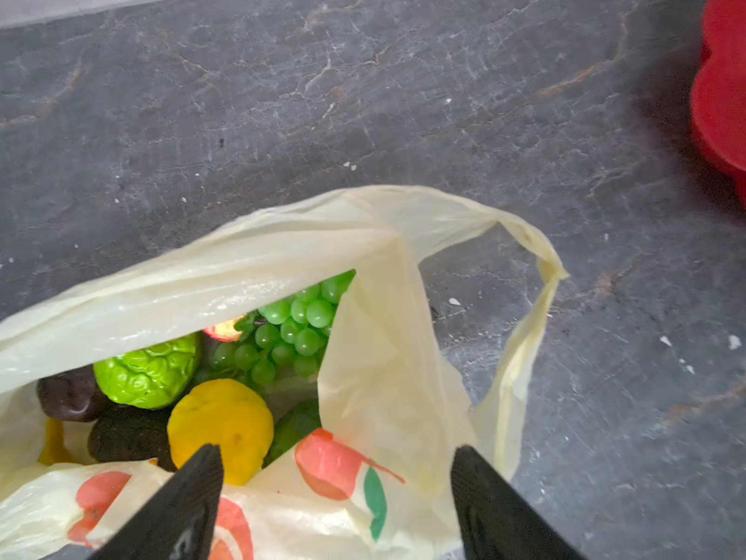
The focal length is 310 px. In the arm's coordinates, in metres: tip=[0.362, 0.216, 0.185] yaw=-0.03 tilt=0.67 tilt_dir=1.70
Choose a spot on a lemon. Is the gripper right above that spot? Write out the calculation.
Lemon: at (222, 415)
Where the gripper would land: (361, 386)
Gap right in the picture ≈ -0.087 m
Gap up in the picture ≈ -0.009 m
Picture right, in the arm's axes = (cos(yaw), sin(yaw)) = (cos(-0.03), sin(-0.03)) = (1.000, -0.030)
Picture up, in the arm's axes = (-sin(yaw), cos(yaw)) = (0.030, 1.000)
Move = gap right × picture right + gap up × picture up = -0.087 × (1.000, -0.030) + (-0.009) × (0.030, 1.000) = (-0.087, -0.006) m
Goal = tip + move = (0.362, 0.216) + (-0.087, -0.006) = (0.275, 0.210) m
Length of the move = √((-0.087)² + (-0.006)²) = 0.087 m
Lined up (within 0.02 m)? 0.087 ≥ 0.02, so no
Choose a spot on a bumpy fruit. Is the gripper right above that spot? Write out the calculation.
Bumpy fruit: at (144, 378)
Where the gripper would land: (361, 386)
Gap right in the picture ≈ -0.146 m
Gap up in the picture ≈ 0.013 m
Picture right, in the arm's axes = (cos(yaw), sin(yaw)) = (cos(-0.03), sin(-0.03)) = (1.000, -0.030)
Picture up, in the arm's axes = (-sin(yaw), cos(yaw)) = (0.030, 1.000)
Move = gap right × picture right + gap up × picture up = -0.146 × (1.000, -0.030) + 0.013 × (0.030, 1.000) = (-0.146, 0.017) m
Goal = tip + move = (0.362, 0.216) + (-0.146, 0.017) = (0.216, 0.233) m
Length of the move = √((-0.146)² + 0.017²) = 0.147 m
Lined up (within 0.02 m)? 0.147 ≥ 0.02, so no
